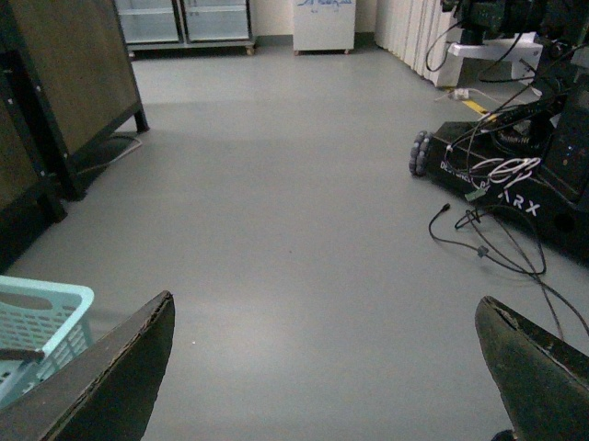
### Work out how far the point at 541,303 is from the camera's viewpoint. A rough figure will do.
approx. 32 in

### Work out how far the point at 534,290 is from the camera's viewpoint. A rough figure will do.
approx. 33 in

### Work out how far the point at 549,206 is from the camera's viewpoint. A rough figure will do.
approx. 36 in

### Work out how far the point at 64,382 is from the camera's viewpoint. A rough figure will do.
approx. 3 in

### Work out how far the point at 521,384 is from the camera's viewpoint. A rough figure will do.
approx. 3 in

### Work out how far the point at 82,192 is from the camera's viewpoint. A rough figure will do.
approx. 48 in

